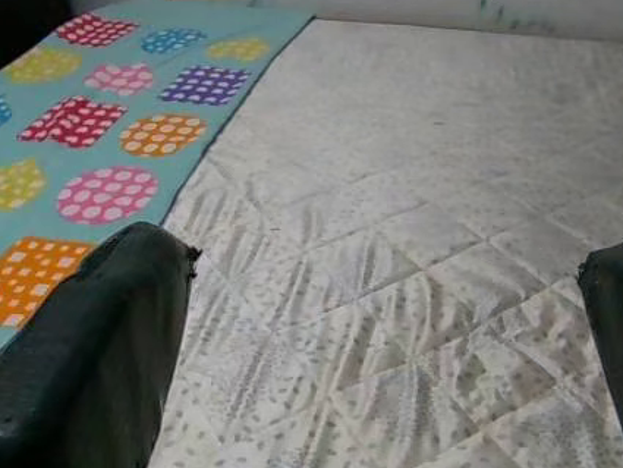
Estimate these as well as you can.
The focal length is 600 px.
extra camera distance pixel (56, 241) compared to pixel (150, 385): 640 mm.
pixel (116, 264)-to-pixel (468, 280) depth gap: 561 mm.
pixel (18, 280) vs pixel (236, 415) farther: Pixel (18, 280).
